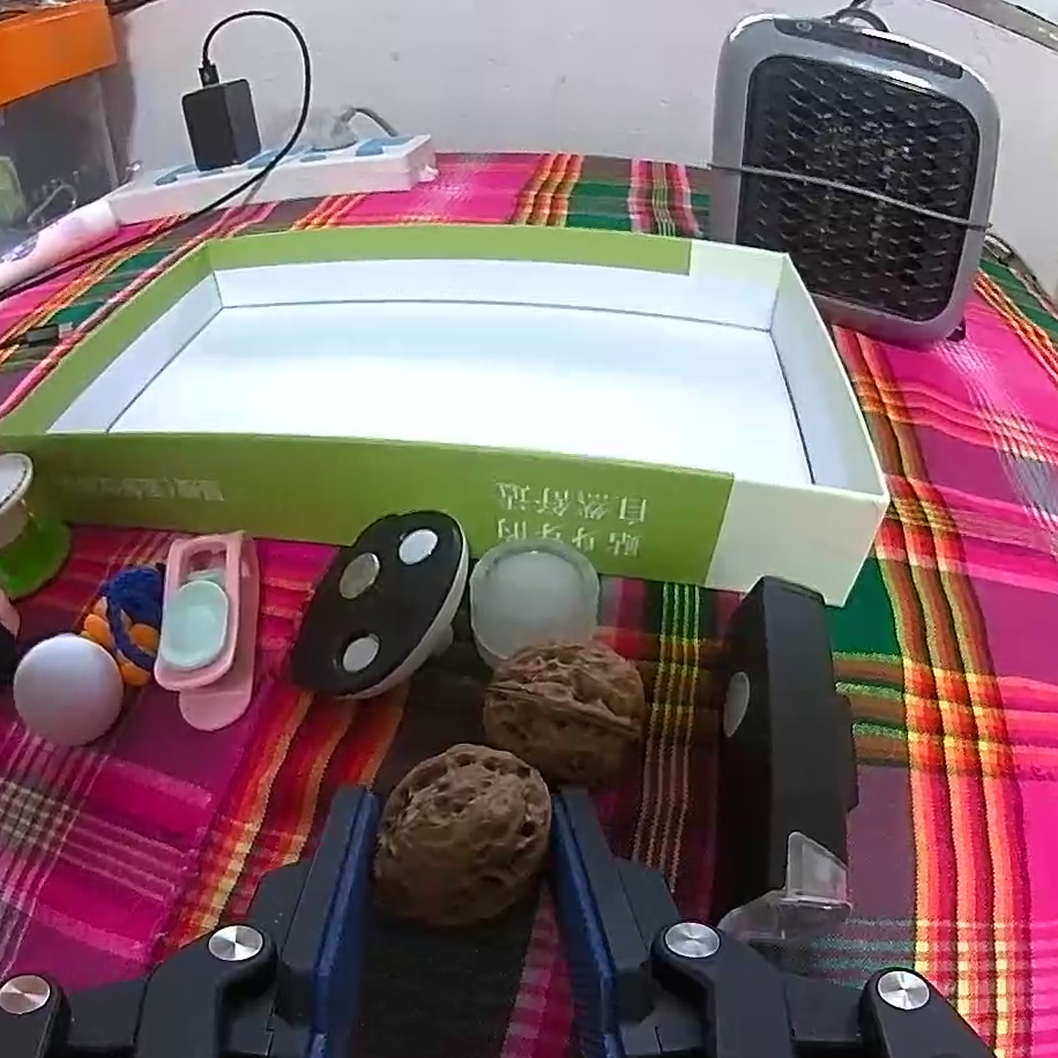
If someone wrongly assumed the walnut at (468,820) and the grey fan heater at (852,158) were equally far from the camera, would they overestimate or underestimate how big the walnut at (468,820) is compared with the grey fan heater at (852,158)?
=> overestimate
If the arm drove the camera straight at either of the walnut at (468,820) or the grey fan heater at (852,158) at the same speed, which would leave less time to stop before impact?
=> the walnut
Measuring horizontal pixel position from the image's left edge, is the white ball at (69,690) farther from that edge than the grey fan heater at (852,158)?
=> no
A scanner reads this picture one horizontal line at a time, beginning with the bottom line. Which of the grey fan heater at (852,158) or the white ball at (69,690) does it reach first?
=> the white ball
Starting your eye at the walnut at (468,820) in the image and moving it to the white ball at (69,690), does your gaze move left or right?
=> left
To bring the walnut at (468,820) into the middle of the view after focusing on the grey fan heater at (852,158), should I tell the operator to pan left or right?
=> left
